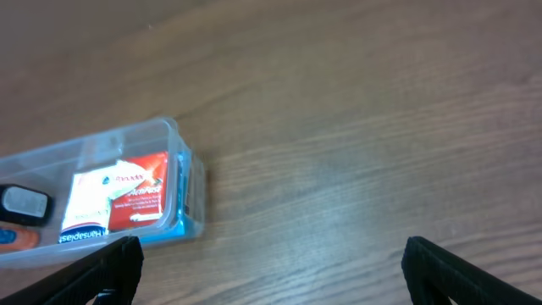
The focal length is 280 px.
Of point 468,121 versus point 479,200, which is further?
point 468,121

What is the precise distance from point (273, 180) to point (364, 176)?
0.115 m

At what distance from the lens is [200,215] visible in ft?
1.120

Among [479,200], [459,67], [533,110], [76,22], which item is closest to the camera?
[479,200]

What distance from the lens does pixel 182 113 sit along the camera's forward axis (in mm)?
452

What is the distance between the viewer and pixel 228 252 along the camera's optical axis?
0.334 m

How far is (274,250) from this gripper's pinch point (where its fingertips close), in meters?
0.242

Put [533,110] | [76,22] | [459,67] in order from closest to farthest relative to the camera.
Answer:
[533,110], [459,67], [76,22]

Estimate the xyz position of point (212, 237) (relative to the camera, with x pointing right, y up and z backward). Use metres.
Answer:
(-0.070, -0.109, -0.347)

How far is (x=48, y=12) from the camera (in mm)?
536

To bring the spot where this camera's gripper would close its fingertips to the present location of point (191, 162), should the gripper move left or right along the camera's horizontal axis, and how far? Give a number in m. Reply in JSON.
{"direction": "left", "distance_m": 0.096}

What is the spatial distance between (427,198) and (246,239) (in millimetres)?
215

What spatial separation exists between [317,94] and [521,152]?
0.816 ft

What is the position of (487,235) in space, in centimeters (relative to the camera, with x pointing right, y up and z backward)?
(22.4, -8.6, -27.8)

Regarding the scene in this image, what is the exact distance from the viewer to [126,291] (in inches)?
3.44

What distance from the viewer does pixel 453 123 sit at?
33.7cm

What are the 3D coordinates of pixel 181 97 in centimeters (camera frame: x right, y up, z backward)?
(-14.8, 9.1, -46.9)

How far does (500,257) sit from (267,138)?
0.289 metres

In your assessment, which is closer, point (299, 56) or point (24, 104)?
point (299, 56)

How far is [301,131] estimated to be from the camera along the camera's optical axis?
0.384 metres

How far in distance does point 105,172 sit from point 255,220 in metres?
0.221

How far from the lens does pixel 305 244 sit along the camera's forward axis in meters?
0.317

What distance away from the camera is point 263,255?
0.322 metres

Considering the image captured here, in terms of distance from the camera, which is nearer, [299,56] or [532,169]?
[532,169]

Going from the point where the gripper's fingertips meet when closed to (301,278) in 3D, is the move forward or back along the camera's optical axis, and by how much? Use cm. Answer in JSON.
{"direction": "forward", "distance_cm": 20.8}

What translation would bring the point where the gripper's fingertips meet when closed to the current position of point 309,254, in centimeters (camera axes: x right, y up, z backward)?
(4.7, -8.2, -21.6)

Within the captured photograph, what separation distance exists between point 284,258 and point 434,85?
29.9 cm
